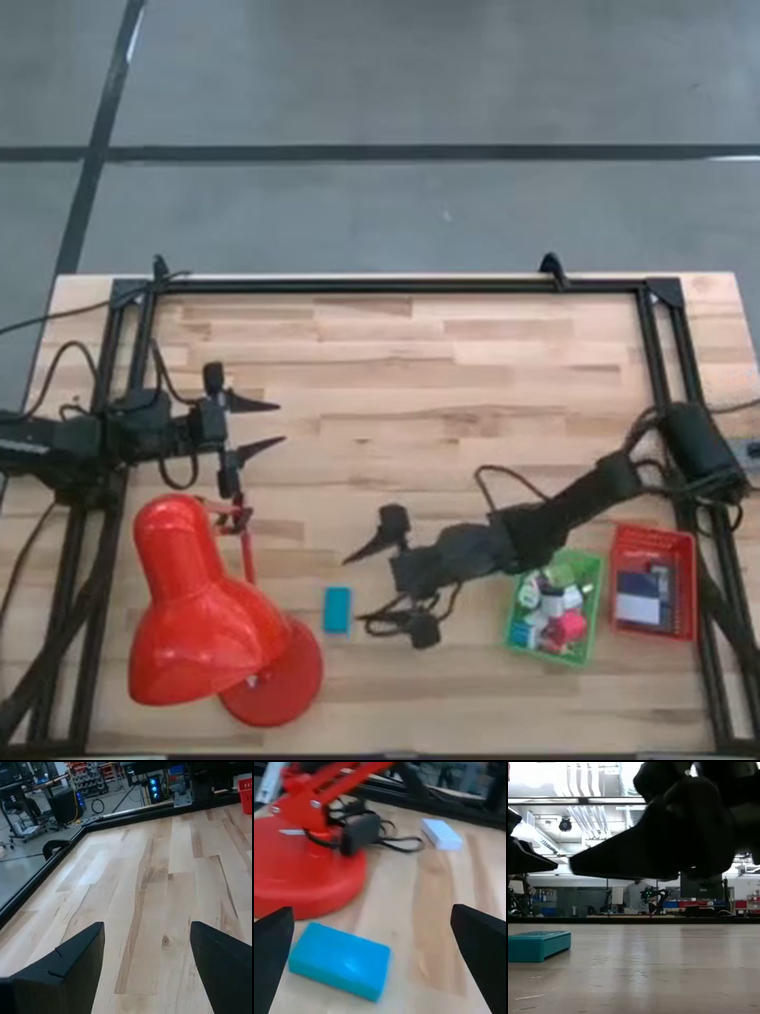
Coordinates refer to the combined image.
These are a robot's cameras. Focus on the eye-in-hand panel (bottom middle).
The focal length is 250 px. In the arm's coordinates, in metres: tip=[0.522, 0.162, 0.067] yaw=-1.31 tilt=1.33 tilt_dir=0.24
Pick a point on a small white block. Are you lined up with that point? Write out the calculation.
Small white block: at (442, 833)
Where the gripper would land if lowered vertically: (365, 994)
Offset right in the picture: about 0.110 m
Offset up in the picture: about 0.230 m
Picture right, in the arm's axes = (cos(yaw), sin(yaw)) = (cos(-1.31), sin(-1.31)) = (0.258, -0.966)
Picture up, in the arm's axes = (-sin(yaw), cos(yaw)) = (0.966, 0.258)
Move = offset right * picture right + offset up * picture up = 0.110 * (0.258, -0.966) + 0.230 * (0.966, 0.258) = (0.251, -0.047) m
Target = tip + move = (0.522, 0.162) + (0.251, -0.047) = (0.773, 0.115) m
Distance to move = sqrt(0.251^2 + (-0.047)^2) = 0.255 m
Lined up (within 0.02 m)? 0.255 >= 0.02, so no
